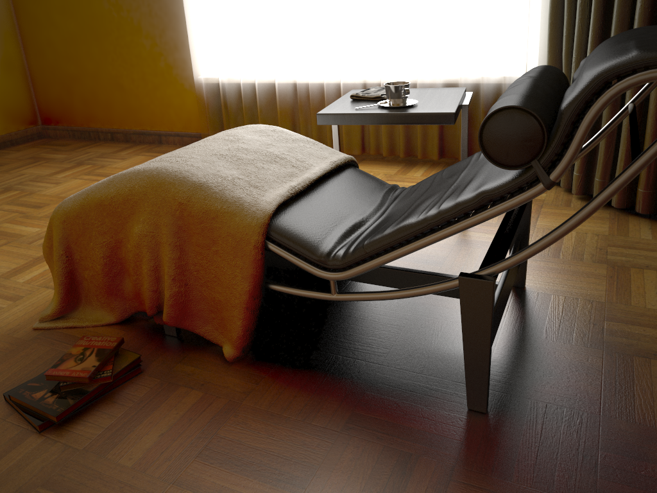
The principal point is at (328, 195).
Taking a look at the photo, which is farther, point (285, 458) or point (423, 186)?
point (423, 186)

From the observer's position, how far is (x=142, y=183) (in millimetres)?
1542

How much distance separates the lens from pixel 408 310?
1.73m

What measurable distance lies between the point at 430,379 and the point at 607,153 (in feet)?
4.65

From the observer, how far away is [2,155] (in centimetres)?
409

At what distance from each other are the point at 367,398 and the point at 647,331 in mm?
805

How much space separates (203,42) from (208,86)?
272 mm

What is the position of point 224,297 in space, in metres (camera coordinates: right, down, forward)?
(-0.28, 0.27, 1.51)

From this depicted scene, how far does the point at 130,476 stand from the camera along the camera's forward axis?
1189 millimetres

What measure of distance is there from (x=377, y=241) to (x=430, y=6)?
191 cm

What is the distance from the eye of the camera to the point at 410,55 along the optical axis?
3.00m

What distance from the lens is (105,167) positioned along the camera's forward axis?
140 inches

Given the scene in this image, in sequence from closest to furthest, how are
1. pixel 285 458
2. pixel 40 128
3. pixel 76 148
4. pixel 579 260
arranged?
pixel 285 458, pixel 579 260, pixel 76 148, pixel 40 128

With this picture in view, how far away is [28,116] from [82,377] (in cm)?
369

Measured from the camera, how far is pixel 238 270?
1.46 meters

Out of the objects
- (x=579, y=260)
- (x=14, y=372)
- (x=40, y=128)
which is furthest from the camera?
(x=40, y=128)

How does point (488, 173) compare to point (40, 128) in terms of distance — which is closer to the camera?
point (488, 173)

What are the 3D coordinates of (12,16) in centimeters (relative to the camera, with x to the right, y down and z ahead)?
(-238, -135, 428)

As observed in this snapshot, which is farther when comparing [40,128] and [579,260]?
[40,128]

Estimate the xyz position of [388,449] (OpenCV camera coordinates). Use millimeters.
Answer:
(128, 543, 1211)

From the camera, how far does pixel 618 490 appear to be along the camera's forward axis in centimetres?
108

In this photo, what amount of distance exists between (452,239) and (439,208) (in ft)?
3.24

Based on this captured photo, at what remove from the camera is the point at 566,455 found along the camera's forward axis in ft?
3.81
